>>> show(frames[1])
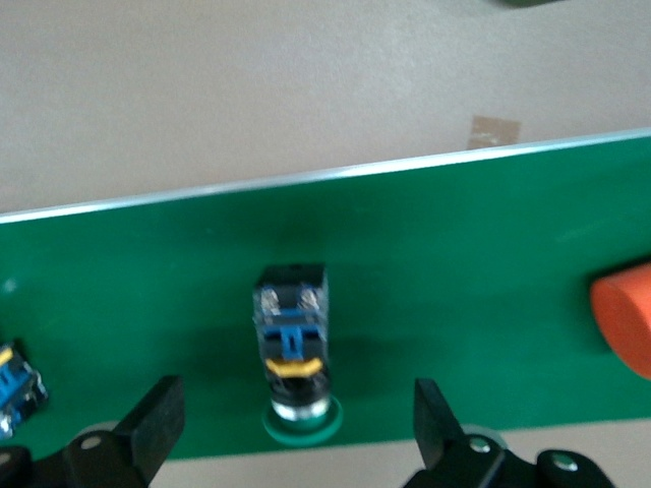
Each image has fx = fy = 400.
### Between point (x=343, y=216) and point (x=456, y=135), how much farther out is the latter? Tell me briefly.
I'd say 0.054 metres.

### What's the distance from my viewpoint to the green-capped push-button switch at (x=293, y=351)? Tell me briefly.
0.166 metres or so.

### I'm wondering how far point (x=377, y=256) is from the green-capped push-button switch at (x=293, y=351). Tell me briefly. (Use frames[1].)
Estimated: 0.059 metres.

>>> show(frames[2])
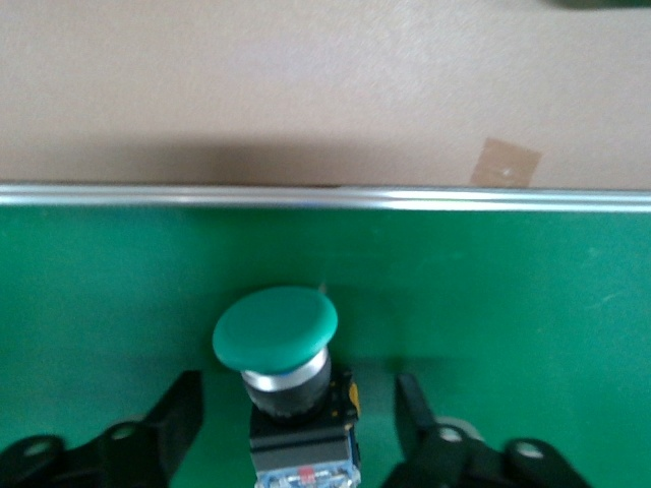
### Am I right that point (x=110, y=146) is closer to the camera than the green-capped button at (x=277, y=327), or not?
No.

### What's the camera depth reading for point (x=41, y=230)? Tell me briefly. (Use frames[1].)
It's roughly 0.190 metres from the lens.

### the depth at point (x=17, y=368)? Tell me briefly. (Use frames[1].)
Looks like 0.209 metres.

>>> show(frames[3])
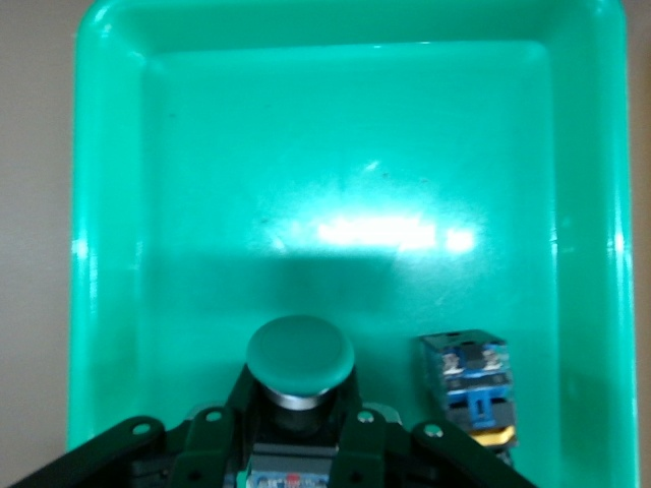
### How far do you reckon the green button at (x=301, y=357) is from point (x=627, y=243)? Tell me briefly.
The distance is about 0.149 metres.

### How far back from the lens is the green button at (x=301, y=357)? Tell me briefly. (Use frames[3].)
Roughly 0.144 metres from the viewpoint.

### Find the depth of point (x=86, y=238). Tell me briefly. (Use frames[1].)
The camera is 0.190 metres from point (x=86, y=238).

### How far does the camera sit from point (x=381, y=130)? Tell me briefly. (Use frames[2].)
0.186 metres from the camera.

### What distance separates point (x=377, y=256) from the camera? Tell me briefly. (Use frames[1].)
Looks like 0.187 metres.

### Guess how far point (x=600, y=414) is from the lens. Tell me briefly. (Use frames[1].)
I'd estimate 0.204 metres.

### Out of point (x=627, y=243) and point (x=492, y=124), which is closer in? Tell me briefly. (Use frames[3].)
point (x=627, y=243)

